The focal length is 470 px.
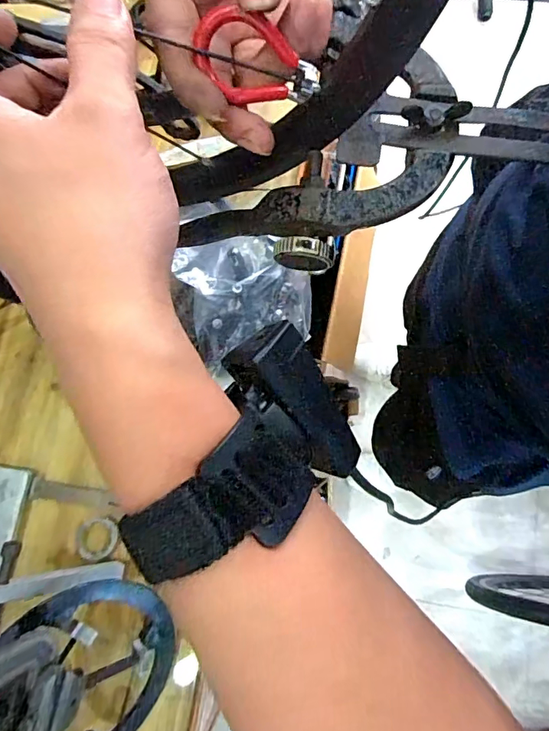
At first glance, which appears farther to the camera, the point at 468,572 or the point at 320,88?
the point at 468,572

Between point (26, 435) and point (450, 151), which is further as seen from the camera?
point (26, 435)

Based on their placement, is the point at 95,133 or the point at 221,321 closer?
the point at 95,133

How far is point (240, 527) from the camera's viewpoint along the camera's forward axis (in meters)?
0.152

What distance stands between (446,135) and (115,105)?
14.9cm

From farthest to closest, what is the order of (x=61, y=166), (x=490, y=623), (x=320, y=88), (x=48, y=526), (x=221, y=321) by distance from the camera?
(x=490, y=623) > (x=48, y=526) > (x=221, y=321) > (x=320, y=88) > (x=61, y=166)

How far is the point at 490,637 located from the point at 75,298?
144.3 cm

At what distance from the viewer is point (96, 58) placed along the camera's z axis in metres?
0.155

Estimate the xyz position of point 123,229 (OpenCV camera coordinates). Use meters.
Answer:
(-0.047, -0.045, 0.152)

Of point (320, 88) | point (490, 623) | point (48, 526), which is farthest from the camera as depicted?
point (490, 623)

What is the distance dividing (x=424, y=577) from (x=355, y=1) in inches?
54.47

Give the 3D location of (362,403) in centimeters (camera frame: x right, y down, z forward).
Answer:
(25.3, 9.7, 130.3)

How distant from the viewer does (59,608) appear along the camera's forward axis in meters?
0.491

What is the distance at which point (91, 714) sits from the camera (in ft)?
1.810

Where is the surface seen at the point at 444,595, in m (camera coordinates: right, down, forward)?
(0.463, 0.604, 1.281)

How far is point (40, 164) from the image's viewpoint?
145 mm

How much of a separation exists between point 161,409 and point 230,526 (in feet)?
0.136

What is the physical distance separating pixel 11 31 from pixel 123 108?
0.093m

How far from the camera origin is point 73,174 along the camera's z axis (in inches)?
5.73

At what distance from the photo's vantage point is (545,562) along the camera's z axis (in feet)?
4.103

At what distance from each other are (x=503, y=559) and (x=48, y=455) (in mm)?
1187

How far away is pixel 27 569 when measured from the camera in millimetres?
575

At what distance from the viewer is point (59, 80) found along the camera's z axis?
21.1 centimetres
